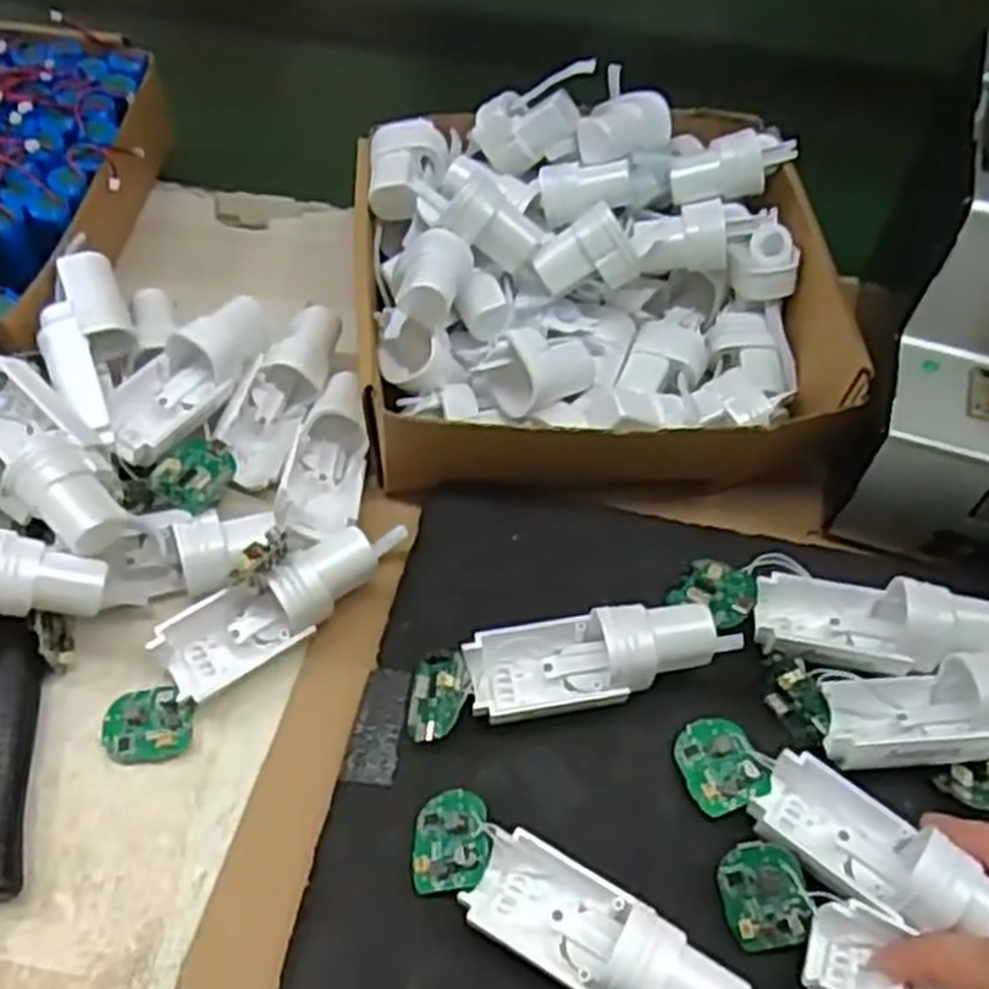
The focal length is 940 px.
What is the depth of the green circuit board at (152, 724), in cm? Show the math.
Opposite edges: (102, 724), (192, 724)
Physical size ≈ 3.5 cm
Size in pixels = 192 − 102 = 90 px
Distance from the camera = focal length × physical size / size in pixels = 940 × 3.5 / 90 = 36.6 cm
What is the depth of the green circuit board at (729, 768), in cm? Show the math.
Opposite edges: (689, 722), (744, 808)
Physical size ≈ 3.8 cm
Size in pixels = √((744 − 689)² + (808 − 722)²) = 102 px
Distance from the camera = focal length × physical size / size in pixels = 940 × 3.8 / 102 = 35.0 cm
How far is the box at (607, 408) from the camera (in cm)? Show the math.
Opposite edges: (357, 340), (863, 340)
Physical size ≈ 23.8 cm
Size in pixels = 863 − 357 = 506 px
Distance from the camera = focal length × physical size / size in pixels = 940 × 23.8 / 506 = 44.2 cm
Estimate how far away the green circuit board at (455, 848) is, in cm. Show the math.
Opposite edges: (451, 789), (451, 892)
Physical size ≈ 3.6 cm
Size in pixels = 892 − 789 = 103 px
Distance from the camera = focal length × physical size / size in pixels = 940 × 3.6 / 103 = 32.9 cm
